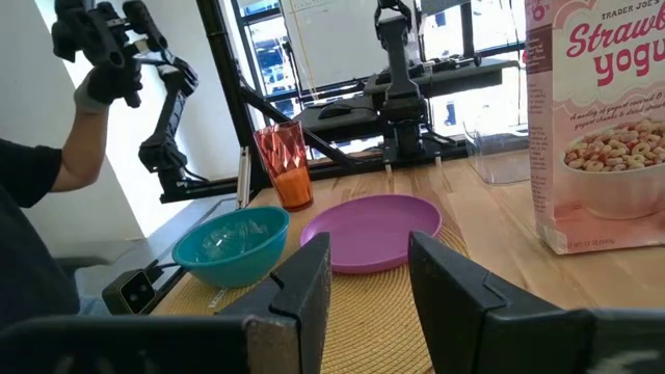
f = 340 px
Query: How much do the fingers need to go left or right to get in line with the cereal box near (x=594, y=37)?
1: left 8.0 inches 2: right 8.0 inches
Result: 2
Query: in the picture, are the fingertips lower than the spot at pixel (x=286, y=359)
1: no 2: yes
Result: 1
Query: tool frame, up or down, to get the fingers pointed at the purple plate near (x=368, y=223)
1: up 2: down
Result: 2
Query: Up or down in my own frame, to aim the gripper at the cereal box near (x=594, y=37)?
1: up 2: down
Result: 1
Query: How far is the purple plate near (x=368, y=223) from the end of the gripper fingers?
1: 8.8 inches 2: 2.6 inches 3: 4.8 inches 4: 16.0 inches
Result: 4
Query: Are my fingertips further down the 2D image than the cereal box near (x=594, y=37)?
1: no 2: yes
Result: 2
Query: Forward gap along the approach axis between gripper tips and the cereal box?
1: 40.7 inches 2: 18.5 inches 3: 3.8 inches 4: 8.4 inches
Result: 4
